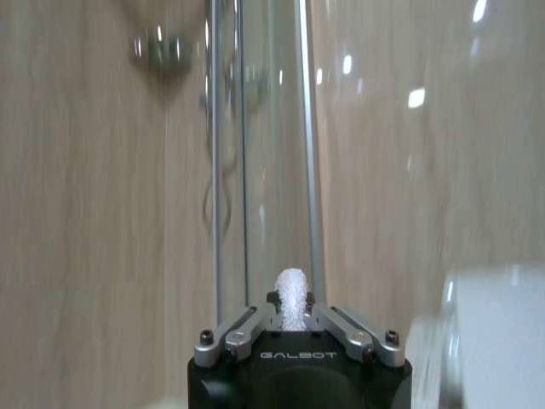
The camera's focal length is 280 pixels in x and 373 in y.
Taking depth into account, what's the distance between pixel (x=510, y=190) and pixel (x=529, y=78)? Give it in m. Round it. around 0.17 metres
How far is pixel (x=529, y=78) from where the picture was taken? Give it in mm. around 554 millimetres
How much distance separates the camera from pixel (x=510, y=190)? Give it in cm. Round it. around 55 centimetres
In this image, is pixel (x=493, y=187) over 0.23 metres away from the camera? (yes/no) yes
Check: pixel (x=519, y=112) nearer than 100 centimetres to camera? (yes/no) yes
